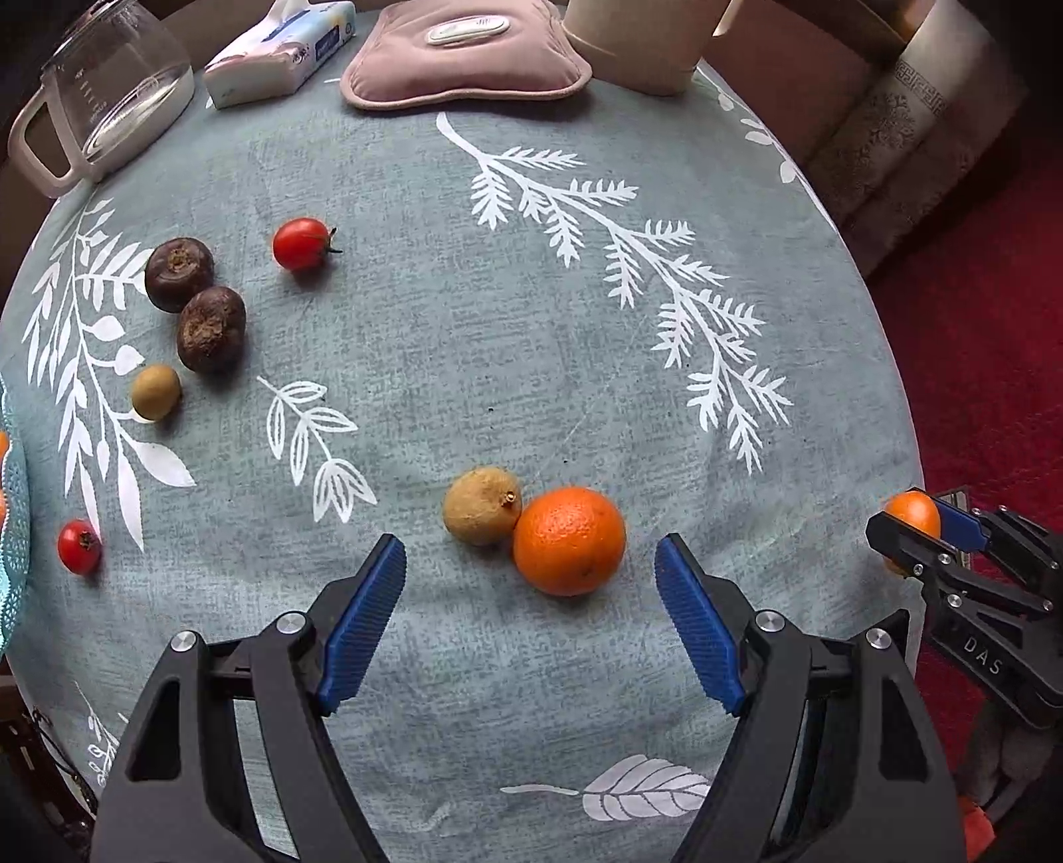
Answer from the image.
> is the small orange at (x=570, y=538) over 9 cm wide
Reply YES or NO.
NO
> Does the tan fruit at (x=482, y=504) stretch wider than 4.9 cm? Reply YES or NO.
NO
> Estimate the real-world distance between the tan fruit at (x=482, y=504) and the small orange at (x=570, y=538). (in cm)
3
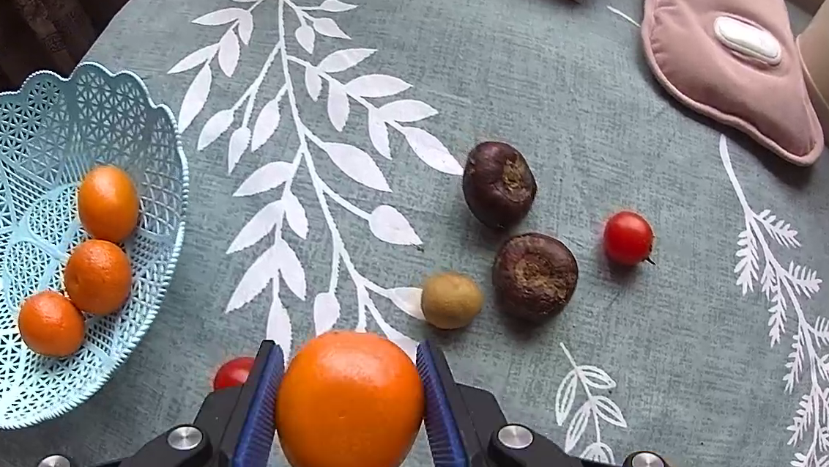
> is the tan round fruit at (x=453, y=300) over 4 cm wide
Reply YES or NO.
NO
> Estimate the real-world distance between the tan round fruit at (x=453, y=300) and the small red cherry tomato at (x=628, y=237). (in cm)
10
